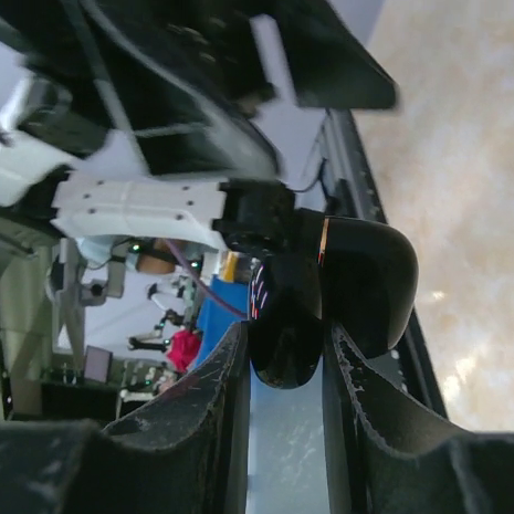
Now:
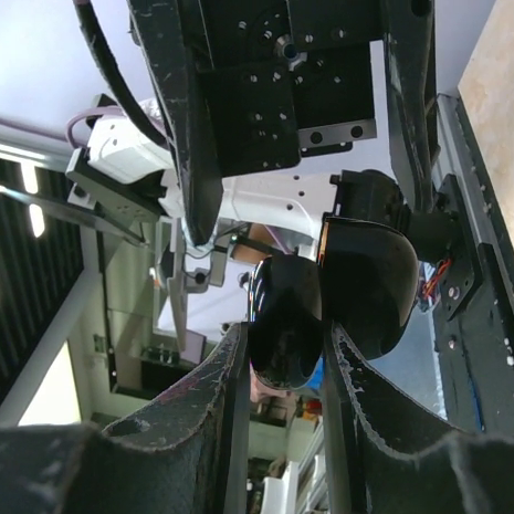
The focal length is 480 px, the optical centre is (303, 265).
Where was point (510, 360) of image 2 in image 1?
[394, 354]
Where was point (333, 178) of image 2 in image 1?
[221, 185]
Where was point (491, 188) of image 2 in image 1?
[376, 192]
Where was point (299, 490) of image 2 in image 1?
hidden
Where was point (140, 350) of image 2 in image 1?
[40, 372]
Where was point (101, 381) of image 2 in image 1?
out of view
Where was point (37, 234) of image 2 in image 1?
out of view
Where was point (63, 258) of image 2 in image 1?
out of view
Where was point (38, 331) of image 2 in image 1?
out of view
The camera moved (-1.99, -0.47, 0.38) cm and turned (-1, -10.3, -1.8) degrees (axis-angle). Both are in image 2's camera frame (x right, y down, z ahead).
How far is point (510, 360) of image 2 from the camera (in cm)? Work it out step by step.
In image 1: (394, 354)
Lens distortion: small
With the camera's turn undone = (394, 354) rotated by (1, 10.3, 1.8) degrees = (484, 354)
Shift in x = 484 - 510 = -26 px
Pixels from centre = 484 - 303 = 181 px
Depth = (focal length * move right - pixels from centre * move ahead) / shift = (480 * (-1.99) - 181 * 0.38) / (-26) = (-955.2 - 68.78) / (-26) = -1023.98 / (-26) = 39.4 cm
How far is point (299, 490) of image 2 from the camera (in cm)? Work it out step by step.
In image 1: hidden, so can't triangulate
Depth by eye: about 103.6 cm
